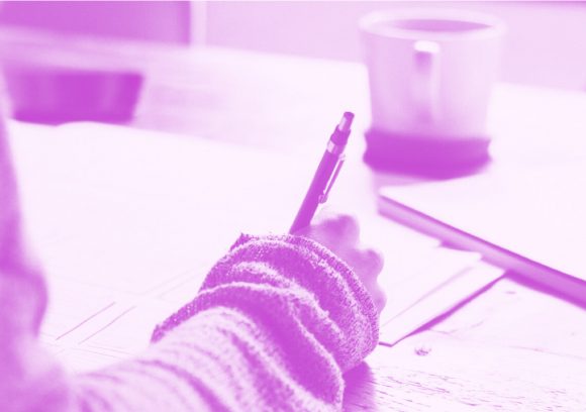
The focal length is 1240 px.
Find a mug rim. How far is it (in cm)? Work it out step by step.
Location: (431, 14)
Edge pixels: (359, 22), (504, 25)
Size in pixels = sqrt((504 - 359)**2 + (25 - 22)**2) = 145 px
True size ~ 10.9 cm
Distance from the camera = focal length * true size / size in pixels = 1240 * 10.9 / 145 = 93.2 cm
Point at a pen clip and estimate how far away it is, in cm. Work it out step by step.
Location: (331, 181)
Edge pixels: (321, 202), (343, 156)
Size in pixels = sqrt((343 - 321)**2 + (202 - 156)**2) = 51 px
True size ~ 2.8 cm
Distance from the camera = focal length * true size / size in pixels = 1240 * 2.8 / 51 = 68.1 cm
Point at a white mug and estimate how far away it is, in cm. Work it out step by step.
Location: (430, 71)
Edge pixels: (363, 47), (490, 92)
Size in pixels = sqrt((490 - 363)**2 + (92 - 47)**2) = 135 px
True size ~ 9.7 cm
Distance from the camera = focal length * true size / size in pixels = 1240 * 9.7 / 135 = 89.1 cm
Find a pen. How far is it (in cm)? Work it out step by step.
Location: (324, 174)
Edge pixels: (293, 232), (352, 113)
Size in pixels = sqrt((352 - 293)**2 + (232 - 113)**2) = 133 px
True size ~ 7.2 cm
Distance from the camera = focal length * true size / size in pixels = 1240 * 7.2 / 133 = 67.1 cm
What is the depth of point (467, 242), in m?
0.741
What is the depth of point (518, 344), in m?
0.636
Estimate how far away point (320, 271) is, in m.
0.597
